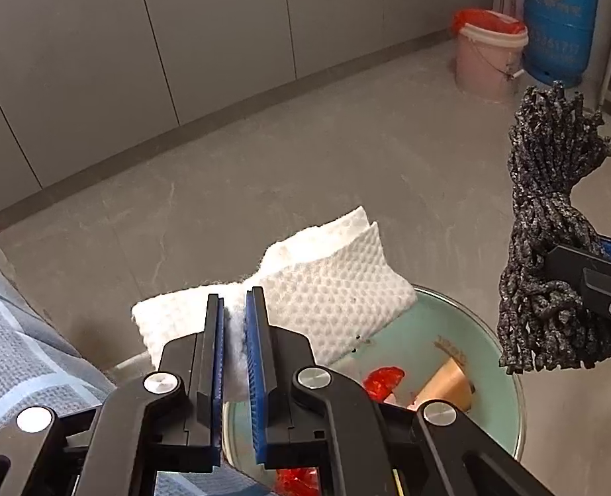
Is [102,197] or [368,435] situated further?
[102,197]

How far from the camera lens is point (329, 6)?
110.3 cm

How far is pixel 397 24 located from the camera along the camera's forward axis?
131.5 cm

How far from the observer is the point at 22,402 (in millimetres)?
160

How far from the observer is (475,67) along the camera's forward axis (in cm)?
116.3

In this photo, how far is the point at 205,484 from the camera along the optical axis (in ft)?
0.559

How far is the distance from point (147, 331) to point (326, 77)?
130.9 cm

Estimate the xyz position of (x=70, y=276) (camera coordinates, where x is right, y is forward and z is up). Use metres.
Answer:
(-0.531, 0.827, -0.078)

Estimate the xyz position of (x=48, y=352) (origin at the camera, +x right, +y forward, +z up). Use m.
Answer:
(-0.148, 0.203, -0.067)

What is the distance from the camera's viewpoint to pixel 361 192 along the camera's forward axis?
3.206 feet

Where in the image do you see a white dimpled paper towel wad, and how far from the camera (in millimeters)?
(320, 289), 145 millimeters

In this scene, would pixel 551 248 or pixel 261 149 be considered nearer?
pixel 551 248

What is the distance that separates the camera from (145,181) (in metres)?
1.032

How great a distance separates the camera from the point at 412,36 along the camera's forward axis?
55.16 inches

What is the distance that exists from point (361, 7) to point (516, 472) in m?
1.394

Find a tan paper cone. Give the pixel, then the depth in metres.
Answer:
(449, 379), 0.297 metres

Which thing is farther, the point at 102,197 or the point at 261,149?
the point at 261,149

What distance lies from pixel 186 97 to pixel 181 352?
3.501 ft

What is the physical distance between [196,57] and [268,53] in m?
0.227
